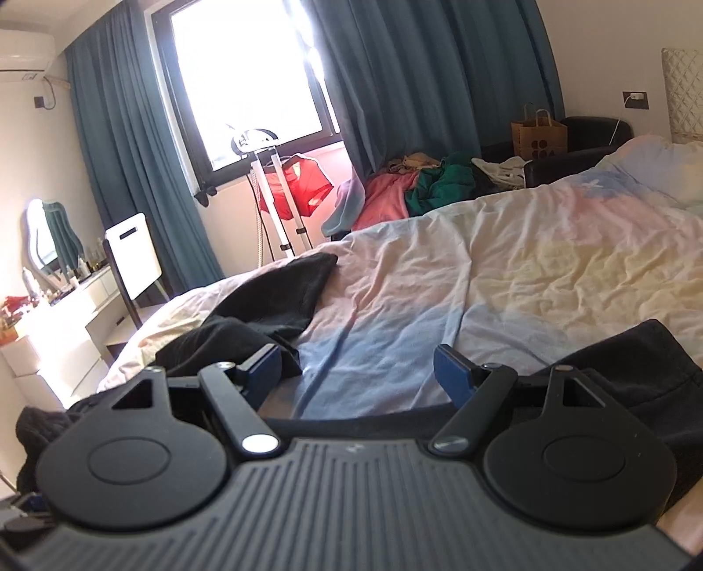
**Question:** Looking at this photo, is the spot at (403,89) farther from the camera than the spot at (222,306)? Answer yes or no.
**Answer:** Yes

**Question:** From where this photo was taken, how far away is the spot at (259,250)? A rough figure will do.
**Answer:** 1.9 m

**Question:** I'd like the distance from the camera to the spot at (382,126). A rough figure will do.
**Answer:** 1.6 m

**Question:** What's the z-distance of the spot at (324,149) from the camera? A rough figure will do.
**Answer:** 1.7 m

